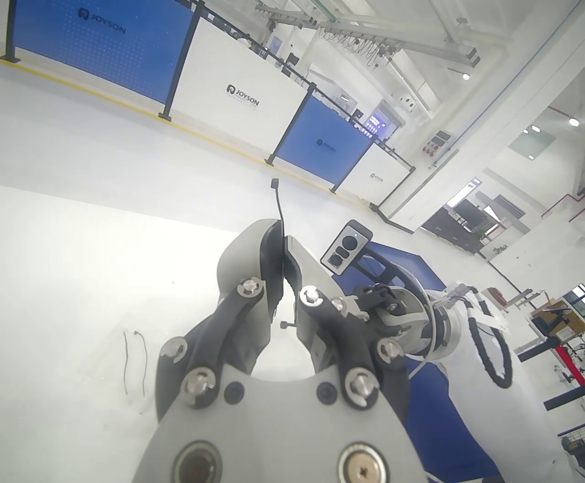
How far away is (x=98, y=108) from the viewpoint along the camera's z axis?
2.00 metres

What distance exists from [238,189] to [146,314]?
216.4cm

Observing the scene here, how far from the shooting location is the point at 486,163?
4.23m

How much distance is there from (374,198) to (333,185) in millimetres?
1219

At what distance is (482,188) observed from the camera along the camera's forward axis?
5441 mm

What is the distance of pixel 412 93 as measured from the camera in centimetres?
472.2

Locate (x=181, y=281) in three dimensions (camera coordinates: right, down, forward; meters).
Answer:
(-0.209, 0.081, 0.445)

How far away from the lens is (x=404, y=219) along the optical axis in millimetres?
5015

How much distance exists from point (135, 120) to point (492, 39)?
5.95 m

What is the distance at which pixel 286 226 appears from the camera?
2.41 metres

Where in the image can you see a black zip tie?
[278, 203]

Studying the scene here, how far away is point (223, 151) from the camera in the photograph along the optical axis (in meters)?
2.85

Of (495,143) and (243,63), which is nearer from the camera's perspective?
(243,63)

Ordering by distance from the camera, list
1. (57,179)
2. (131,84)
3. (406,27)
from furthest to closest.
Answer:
(406,27), (131,84), (57,179)

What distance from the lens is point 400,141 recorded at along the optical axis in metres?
4.85

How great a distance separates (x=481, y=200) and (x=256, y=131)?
6062 mm

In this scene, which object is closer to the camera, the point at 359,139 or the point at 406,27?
the point at 359,139

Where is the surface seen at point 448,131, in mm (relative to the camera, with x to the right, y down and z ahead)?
(3165, -2114, 4047)
